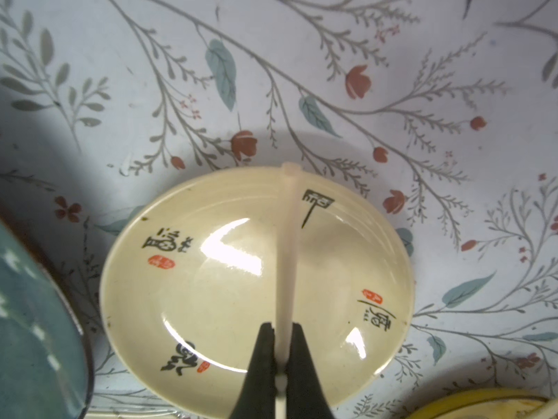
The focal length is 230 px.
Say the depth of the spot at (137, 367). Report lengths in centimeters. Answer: around 12.2 cm
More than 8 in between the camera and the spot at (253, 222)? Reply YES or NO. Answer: NO
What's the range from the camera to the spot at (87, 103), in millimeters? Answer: around 96 mm
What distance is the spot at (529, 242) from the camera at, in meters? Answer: around 0.132 m
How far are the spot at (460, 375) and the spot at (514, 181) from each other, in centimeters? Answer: around 13.7 cm
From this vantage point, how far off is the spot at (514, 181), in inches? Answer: around 4.6 in
